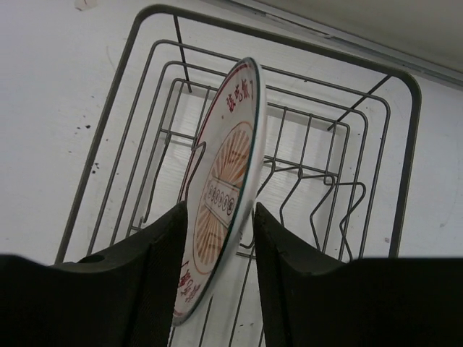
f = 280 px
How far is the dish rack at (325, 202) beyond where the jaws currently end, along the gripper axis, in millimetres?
Approx. 109 millimetres.
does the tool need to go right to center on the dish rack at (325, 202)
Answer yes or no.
Yes.
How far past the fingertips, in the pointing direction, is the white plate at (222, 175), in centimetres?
Approx. 4.0 centimetres.
